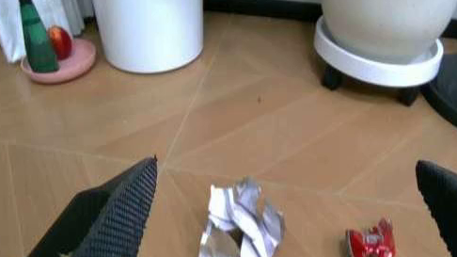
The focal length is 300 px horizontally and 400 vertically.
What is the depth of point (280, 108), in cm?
86.9
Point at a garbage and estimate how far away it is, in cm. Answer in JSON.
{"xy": [241, 239], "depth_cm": 54.5}
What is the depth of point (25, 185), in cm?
64.7
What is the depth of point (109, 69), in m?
0.982
